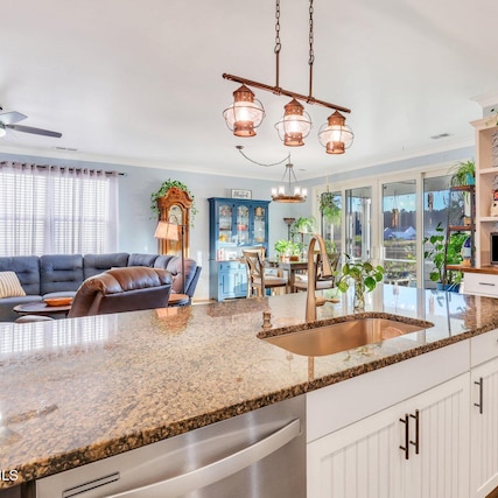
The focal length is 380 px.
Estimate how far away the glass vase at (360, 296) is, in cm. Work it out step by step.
Opposite edges: (360, 282), (359, 311)
Real size ~ 15.1 cm
Size in pixels = sqrt((360 - 359)**2 + (311 - 282)**2) = 29 px
Depth = focal length * real size / size in pixels = 380 * 15.1 / 29 = 197.9 cm
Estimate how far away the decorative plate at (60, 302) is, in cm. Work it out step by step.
Opposite edges: (45, 302), (72, 301)
Real size ~ 29.7 cm
Size in pixels = sqrt((72 - 45)**2 + (302 - 301)**2) = 27 px
Depth = focal length * real size / size in pixels = 380 * 29.7 / 27 = 418.0 cm
